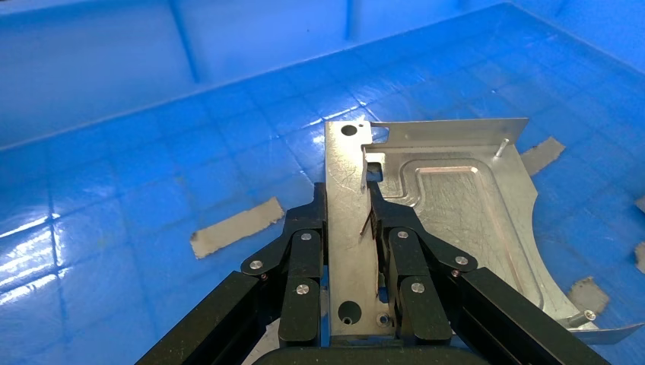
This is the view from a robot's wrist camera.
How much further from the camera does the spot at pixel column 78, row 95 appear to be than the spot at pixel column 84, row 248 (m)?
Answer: 0.057
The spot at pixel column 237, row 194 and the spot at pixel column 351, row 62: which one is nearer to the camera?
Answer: spot at pixel column 237, row 194
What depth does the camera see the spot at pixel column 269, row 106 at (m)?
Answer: 0.369
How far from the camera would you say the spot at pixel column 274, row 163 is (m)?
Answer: 0.316
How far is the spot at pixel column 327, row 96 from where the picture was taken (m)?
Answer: 0.379
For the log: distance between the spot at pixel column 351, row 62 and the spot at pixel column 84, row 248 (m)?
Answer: 0.345
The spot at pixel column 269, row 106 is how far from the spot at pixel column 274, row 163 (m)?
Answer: 0.087
